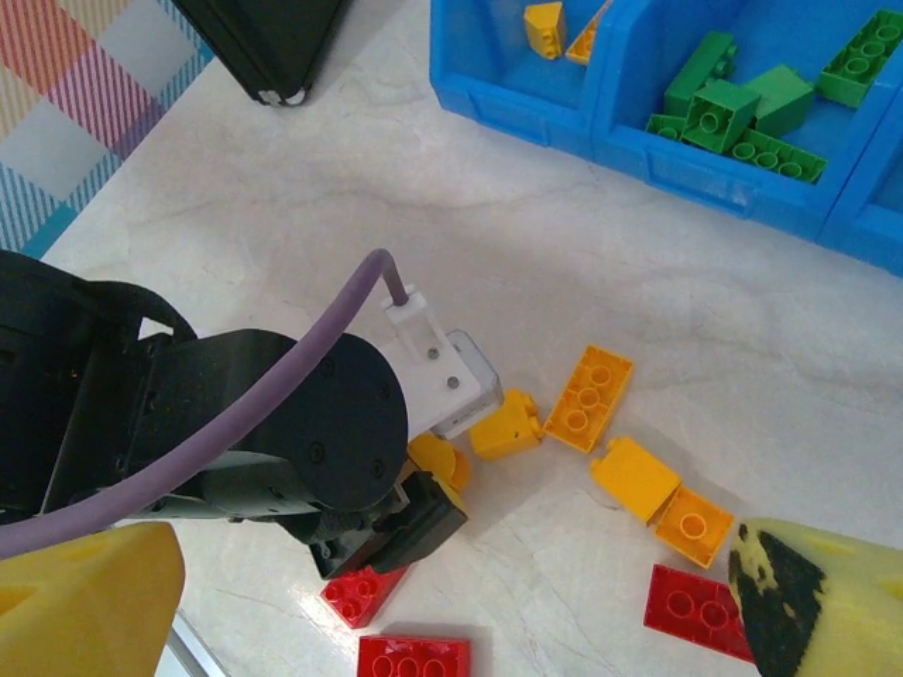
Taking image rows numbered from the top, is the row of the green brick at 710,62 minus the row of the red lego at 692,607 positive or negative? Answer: negative
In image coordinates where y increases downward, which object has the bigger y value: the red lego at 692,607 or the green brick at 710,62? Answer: the red lego
